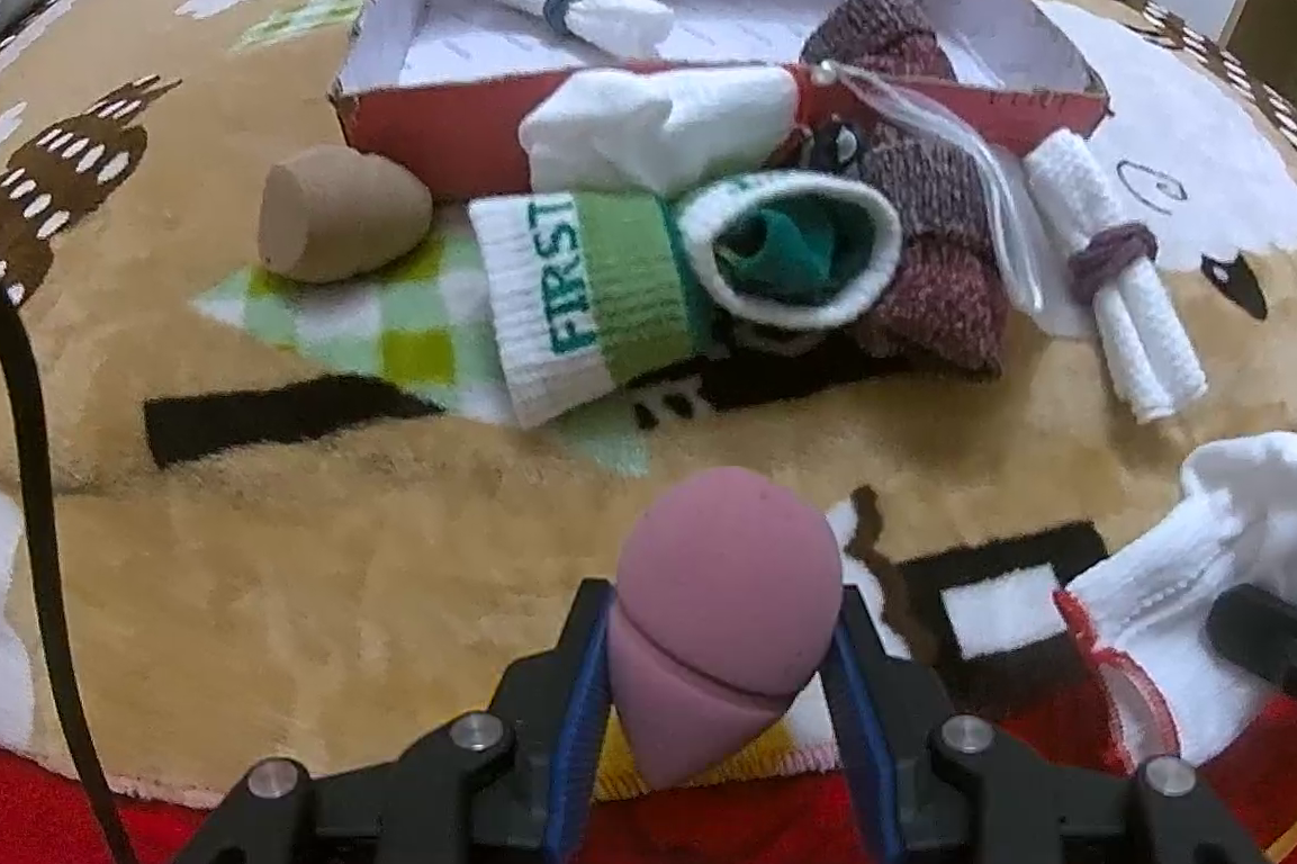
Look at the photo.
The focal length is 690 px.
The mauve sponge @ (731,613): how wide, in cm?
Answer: I'd estimate 3.5 centimetres.
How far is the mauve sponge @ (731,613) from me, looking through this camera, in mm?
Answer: Maybe 98 millimetres.
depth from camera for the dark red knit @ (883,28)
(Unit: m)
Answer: The camera is 0.217 metres from the dark red knit @ (883,28).
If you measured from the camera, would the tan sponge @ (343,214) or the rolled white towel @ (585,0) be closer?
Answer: It's the tan sponge.
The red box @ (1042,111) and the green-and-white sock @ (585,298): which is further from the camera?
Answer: I think the red box.
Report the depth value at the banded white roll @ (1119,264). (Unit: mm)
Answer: I'd say 193 millimetres.
